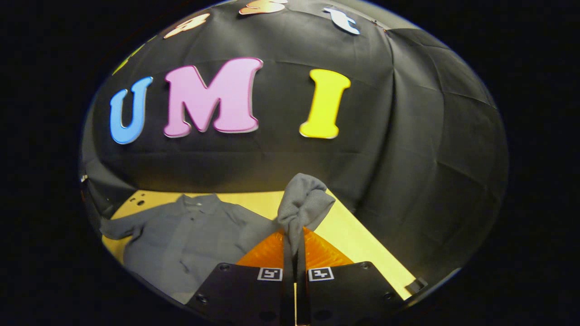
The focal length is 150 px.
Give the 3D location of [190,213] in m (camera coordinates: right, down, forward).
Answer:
(-0.386, 0.206, 0.439)

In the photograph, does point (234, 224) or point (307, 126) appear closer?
point (234, 224)

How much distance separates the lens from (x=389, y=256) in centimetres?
26.0

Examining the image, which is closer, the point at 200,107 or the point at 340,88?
the point at 200,107

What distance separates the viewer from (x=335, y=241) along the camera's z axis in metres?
0.359

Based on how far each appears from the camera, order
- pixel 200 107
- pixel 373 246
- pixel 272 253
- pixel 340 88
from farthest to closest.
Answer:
pixel 340 88
pixel 200 107
pixel 373 246
pixel 272 253

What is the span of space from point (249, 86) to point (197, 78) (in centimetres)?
20.4

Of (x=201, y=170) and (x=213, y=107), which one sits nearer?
(x=213, y=107)

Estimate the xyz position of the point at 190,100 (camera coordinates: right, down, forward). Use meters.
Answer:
(-0.353, -0.263, 0.371)

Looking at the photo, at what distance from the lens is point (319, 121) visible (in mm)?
541

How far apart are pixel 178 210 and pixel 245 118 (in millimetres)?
496

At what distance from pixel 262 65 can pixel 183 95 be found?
0.988 ft

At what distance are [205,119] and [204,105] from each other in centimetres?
6.1

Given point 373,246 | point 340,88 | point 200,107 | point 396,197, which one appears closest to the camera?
point 373,246

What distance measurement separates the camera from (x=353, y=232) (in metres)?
0.389

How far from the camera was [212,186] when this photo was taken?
595mm

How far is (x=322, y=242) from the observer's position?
98 millimetres

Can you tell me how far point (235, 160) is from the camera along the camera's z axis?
1.815 ft

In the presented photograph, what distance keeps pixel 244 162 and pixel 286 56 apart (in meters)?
0.496

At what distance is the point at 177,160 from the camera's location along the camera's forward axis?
1.549 ft

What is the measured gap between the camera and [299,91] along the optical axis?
45.9 cm

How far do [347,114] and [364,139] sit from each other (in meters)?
0.178

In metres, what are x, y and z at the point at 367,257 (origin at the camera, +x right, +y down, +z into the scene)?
(0.208, 0.280, 0.278)
